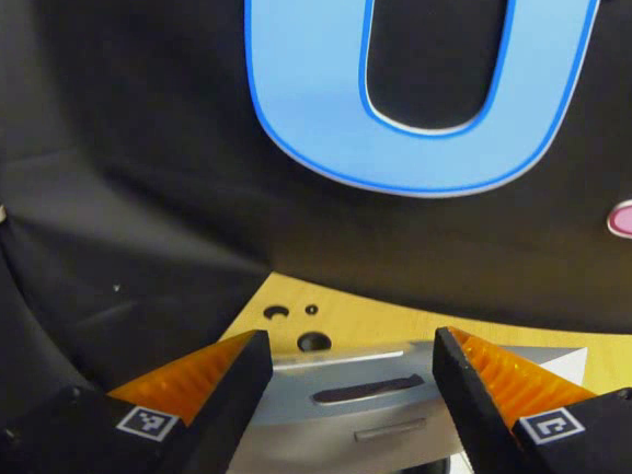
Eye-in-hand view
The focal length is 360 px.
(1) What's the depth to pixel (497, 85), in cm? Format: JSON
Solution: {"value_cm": 23.7}
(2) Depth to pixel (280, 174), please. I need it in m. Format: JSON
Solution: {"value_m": 0.393}
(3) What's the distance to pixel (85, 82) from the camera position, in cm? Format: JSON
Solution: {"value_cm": 36.3}
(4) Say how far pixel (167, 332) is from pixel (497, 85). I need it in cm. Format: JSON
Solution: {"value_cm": 77.3}
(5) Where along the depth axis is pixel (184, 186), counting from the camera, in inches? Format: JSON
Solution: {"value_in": 18.2}
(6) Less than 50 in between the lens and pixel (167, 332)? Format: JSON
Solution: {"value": true}
